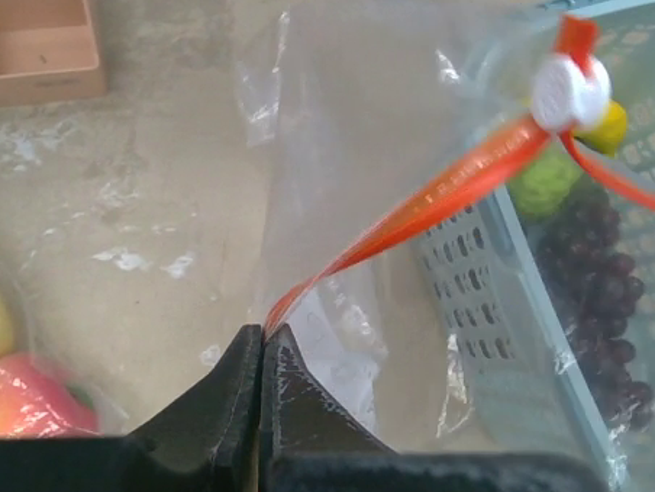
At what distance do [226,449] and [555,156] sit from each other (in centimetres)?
38.0

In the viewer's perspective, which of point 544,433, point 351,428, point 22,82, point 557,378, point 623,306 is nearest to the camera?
point 351,428

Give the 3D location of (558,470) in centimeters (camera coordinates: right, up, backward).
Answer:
(1.3, -1.3, -3.3)

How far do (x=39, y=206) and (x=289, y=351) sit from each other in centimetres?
34.4

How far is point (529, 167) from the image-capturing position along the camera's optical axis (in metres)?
0.402

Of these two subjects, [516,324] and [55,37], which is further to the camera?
[55,37]

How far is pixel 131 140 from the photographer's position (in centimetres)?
41.9

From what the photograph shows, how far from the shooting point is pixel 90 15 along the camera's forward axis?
14.54 inches

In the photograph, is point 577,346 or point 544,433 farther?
point 577,346

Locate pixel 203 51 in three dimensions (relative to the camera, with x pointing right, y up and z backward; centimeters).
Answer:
(-10.0, 15.6, -44.7)

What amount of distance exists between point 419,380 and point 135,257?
0.753 feet

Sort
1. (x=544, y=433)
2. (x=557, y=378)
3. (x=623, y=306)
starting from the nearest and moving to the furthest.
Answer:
1. (x=557, y=378)
2. (x=544, y=433)
3. (x=623, y=306)

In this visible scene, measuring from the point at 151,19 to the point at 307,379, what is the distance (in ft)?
1.383

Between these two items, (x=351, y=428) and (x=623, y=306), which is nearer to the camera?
(x=351, y=428)

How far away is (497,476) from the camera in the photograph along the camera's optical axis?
33 millimetres

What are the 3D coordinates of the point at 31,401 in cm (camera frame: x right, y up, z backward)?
(-16.3, -8.6, -30.1)

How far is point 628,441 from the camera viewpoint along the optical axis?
0.419m

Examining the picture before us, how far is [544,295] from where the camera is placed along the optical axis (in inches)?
11.01

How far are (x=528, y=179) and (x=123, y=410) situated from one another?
1.063 ft

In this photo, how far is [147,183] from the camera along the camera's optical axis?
1.362ft

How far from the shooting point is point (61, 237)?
0.394m

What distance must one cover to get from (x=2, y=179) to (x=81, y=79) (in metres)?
0.093

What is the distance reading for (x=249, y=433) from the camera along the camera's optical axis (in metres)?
0.084
